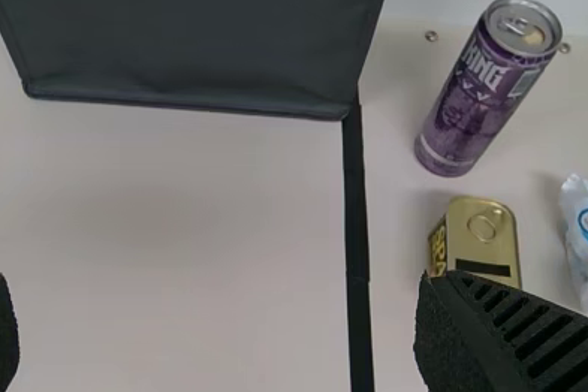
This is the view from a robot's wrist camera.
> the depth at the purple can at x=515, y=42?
39.2 centimeters
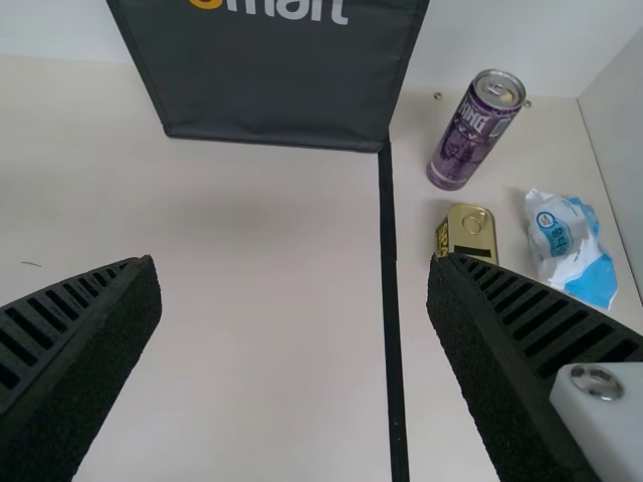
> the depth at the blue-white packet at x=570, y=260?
42.2 centimeters
